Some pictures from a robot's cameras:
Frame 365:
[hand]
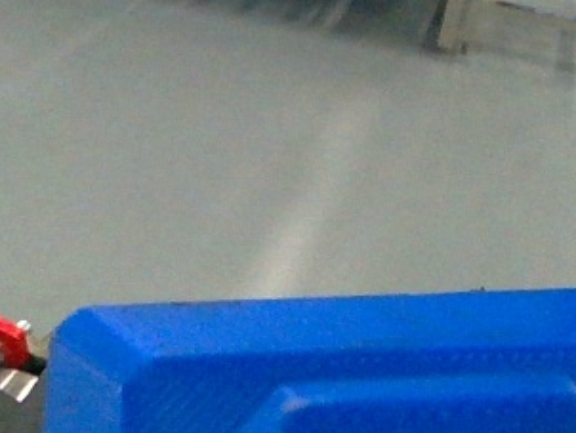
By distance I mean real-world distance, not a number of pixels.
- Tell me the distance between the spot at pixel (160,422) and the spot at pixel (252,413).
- 0.8 centimetres
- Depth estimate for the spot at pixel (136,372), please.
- 6.8 centimetres
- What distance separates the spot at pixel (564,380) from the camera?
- 6.7 centimetres
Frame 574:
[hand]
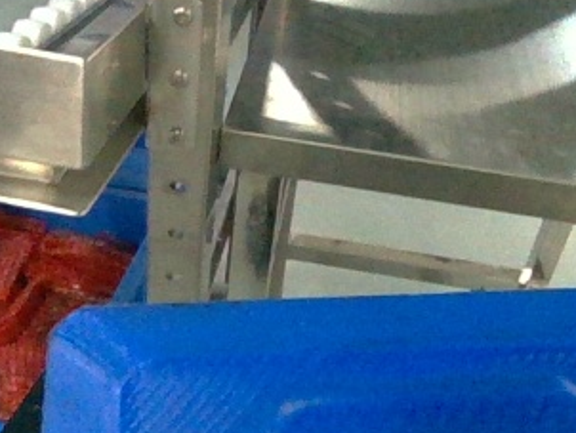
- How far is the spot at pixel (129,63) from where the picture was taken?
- 49.7 centimetres
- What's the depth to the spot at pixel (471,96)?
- 72.2 centimetres
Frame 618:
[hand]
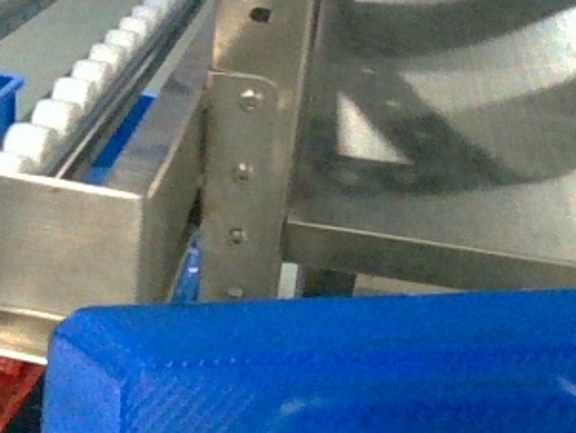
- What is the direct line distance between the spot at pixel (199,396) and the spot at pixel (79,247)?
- 25.0 centimetres
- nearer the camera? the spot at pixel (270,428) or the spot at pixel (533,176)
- The spot at pixel (270,428)
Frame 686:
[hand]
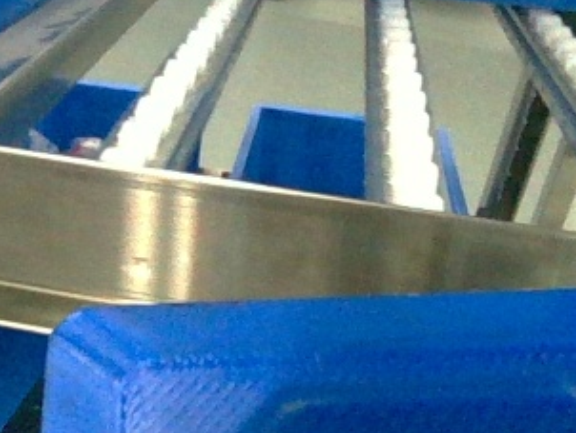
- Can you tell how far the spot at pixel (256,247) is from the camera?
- 33.6 centimetres
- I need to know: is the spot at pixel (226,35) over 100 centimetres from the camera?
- No
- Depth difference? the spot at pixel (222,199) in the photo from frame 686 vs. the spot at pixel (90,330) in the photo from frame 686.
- 24.9 centimetres
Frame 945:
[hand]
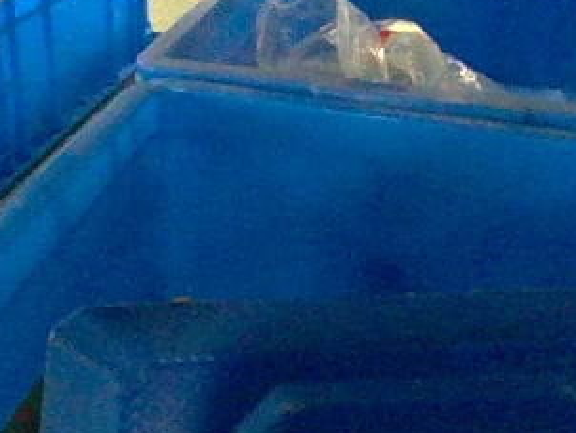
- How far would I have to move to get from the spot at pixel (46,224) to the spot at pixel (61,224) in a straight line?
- 1.6 centimetres
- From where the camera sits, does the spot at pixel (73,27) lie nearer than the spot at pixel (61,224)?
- No
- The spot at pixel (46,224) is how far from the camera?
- 34.3 centimetres
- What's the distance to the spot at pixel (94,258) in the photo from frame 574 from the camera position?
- 102.6 centimetres
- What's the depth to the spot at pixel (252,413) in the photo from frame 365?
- 6.6 centimetres
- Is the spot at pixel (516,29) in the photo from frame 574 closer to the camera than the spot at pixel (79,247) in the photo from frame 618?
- No
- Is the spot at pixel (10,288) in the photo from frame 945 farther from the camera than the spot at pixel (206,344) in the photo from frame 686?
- Yes
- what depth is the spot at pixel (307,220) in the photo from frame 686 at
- 32.6 centimetres
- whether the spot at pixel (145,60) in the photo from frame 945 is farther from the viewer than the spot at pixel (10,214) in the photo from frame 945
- Yes
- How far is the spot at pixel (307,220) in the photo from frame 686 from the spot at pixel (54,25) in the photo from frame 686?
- 26.1 centimetres
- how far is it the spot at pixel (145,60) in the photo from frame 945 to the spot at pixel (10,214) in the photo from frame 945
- 18.9 centimetres
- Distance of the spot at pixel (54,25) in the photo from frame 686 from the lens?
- 48.8 centimetres
